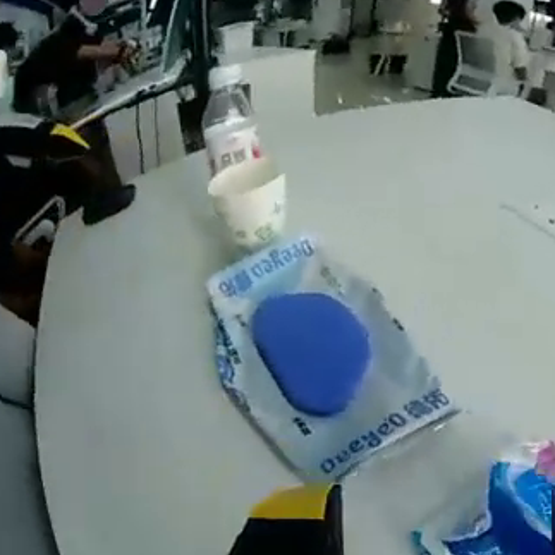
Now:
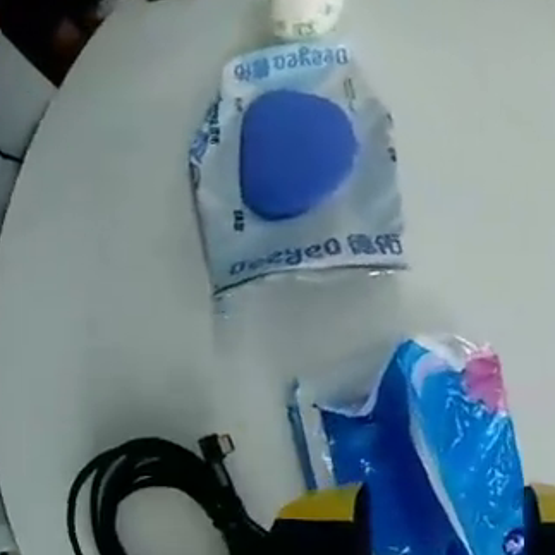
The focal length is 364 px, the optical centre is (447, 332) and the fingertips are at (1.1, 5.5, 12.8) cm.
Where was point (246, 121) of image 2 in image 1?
[256, 335]
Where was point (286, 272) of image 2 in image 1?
[373, 455]
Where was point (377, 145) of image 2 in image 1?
[379, 319]
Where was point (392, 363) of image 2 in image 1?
[491, 484]
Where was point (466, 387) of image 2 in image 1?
[542, 475]
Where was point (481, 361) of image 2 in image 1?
[545, 451]
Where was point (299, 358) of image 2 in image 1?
[411, 512]
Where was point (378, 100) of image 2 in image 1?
[359, 278]
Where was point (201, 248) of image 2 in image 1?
[280, 460]
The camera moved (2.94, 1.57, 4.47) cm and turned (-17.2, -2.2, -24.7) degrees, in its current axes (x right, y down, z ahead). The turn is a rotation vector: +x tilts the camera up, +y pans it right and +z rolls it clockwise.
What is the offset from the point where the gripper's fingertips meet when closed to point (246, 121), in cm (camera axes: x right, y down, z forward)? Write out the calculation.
Match in image 1: (256, 335)
Lens distortion: too large to triangulate
Depth ≈ 18.4 cm
Right of the camera ≈ -13.3 cm
Down from the camera ≈ -14.0 cm
From the fingertips = (right, down, depth) − fingertips = (-13.3, -14.0, 18.4) − (1.1, 5.5, 12.8) = (-14.4, -19.5, 5.6) cm
Would the fingertips close on that exact spot? no
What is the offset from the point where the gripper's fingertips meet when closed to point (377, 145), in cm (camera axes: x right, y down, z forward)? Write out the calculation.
Match in image 1: (379, 319)
Lens distortion: too large to triangulate
Depth ≈ 20.4 cm
Right of the camera ≈ -4.4 cm
Down from the camera ≈ -11.8 cm
From the fingertips = (right, down, depth) − fingertips = (-4.4, -11.8, 20.4) − (1.1, 5.5, 12.8) = (-5.5, -17.3, 7.6) cm
Would the fingertips close on that exact spot? no
